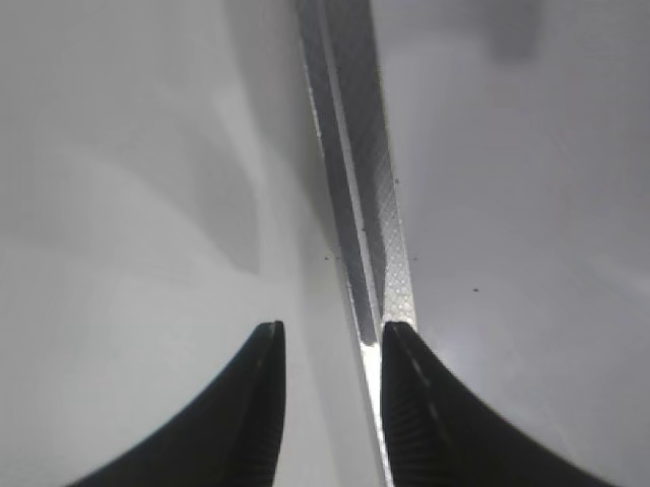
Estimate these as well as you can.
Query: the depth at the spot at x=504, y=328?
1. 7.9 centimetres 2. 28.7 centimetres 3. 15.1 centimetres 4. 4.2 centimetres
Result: 3. 15.1 centimetres
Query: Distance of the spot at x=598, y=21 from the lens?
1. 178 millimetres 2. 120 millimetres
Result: 2. 120 millimetres
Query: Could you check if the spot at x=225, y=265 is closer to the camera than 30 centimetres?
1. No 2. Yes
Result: 2. Yes
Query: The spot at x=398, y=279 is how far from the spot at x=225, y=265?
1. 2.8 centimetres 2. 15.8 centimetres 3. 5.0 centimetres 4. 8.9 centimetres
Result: 3. 5.0 centimetres
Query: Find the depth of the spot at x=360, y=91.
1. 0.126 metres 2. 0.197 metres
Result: 1. 0.126 metres
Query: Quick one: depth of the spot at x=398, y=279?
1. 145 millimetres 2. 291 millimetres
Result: 1. 145 millimetres
